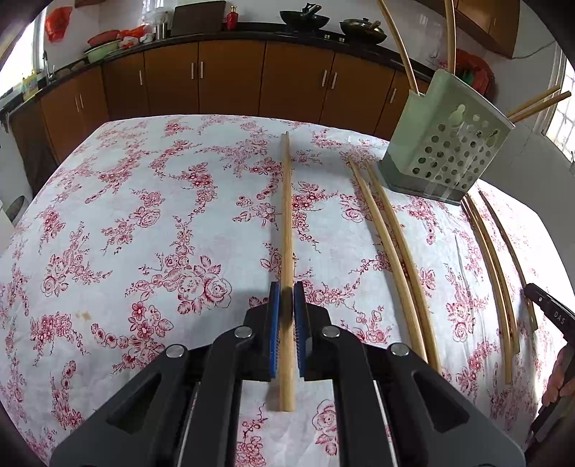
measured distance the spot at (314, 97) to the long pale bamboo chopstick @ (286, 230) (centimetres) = 124.0
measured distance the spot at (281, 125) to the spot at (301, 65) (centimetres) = 103.7
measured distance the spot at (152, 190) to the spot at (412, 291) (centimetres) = 22.7
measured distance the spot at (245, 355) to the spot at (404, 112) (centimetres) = 24.7
